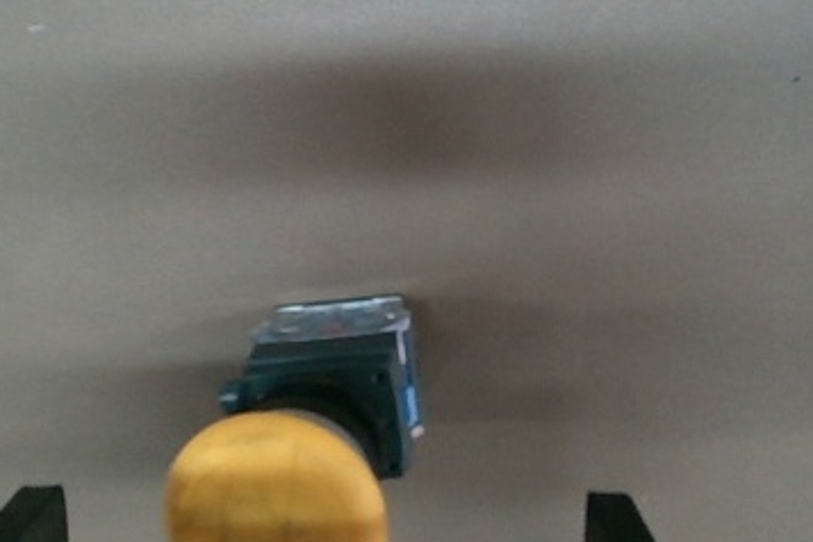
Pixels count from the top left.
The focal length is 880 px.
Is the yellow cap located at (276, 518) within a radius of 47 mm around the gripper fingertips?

Yes

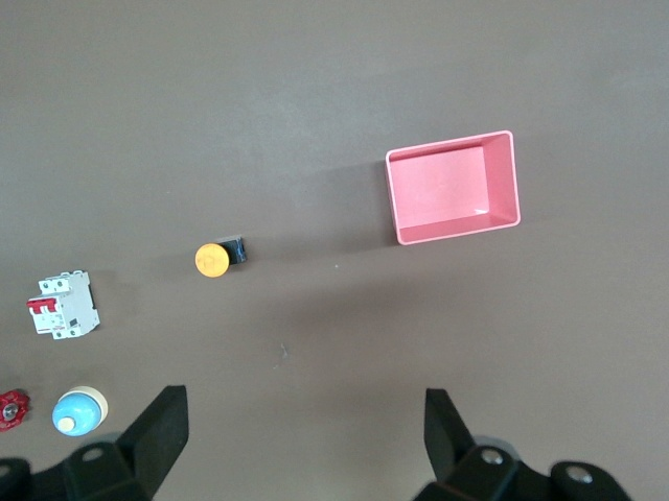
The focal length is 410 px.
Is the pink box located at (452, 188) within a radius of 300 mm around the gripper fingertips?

No

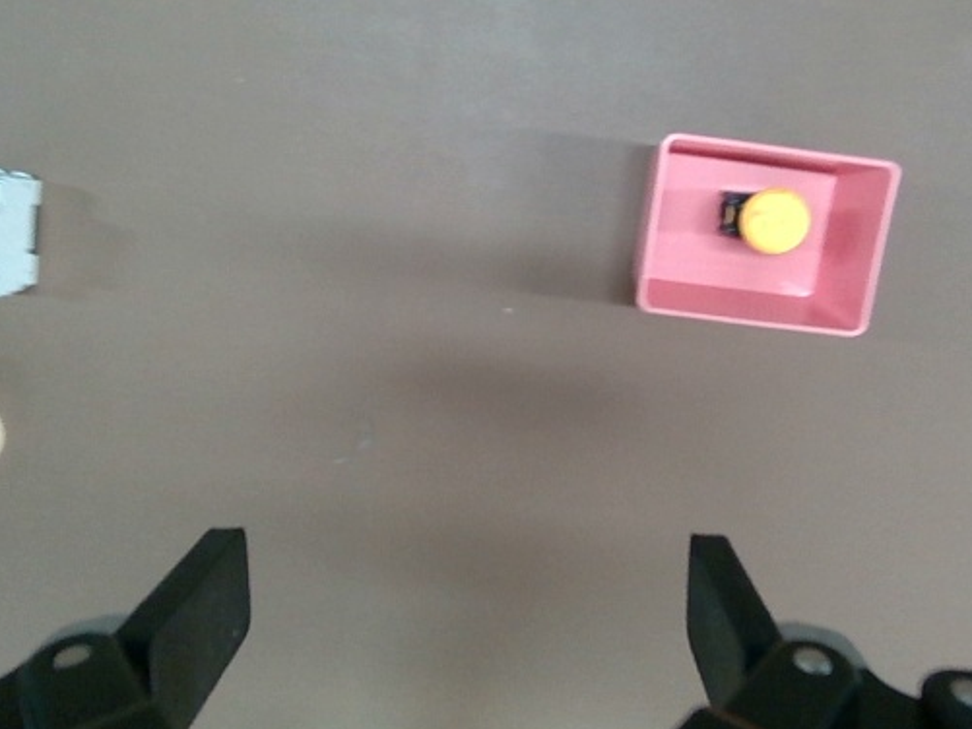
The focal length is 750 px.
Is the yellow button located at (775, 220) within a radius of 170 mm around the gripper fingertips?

No

